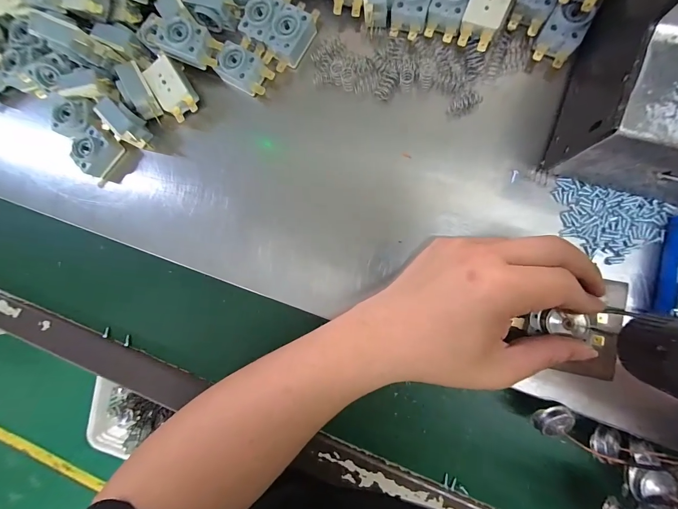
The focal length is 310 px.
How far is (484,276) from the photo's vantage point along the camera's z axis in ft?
0.525

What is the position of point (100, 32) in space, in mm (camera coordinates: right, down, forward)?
(-206, -191, 268)

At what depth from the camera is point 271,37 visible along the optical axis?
9.84 inches

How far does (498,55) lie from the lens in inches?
9.18

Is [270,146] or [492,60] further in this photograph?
[270,146]

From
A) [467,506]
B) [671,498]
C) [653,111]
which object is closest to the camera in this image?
[653,111]

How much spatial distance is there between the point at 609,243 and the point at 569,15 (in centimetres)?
16.0

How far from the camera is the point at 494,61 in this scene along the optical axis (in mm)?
235

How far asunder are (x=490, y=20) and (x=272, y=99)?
17.9cm

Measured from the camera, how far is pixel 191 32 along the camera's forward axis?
24.5cm

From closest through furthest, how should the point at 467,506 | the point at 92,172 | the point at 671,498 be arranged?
1. the point at 671,498
2. the point at 467,506
3. the point at 92,172

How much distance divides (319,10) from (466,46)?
128 millimetres

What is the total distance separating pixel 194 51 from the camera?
0.813ft

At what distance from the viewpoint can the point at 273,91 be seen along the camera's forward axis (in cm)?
27.5

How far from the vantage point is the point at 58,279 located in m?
0.783

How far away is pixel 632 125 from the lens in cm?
15.2

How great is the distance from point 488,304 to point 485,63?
189 millimetres

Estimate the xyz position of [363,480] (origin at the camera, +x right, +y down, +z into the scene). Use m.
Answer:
(0.021, 0.193, 0.265)

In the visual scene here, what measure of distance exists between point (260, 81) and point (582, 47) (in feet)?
0.798

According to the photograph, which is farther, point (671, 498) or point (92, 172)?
point (92, 172)

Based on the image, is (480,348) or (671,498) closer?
(480,348)

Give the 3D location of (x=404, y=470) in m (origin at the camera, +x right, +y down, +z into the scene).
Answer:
(0.055, 0.183, 0.263)
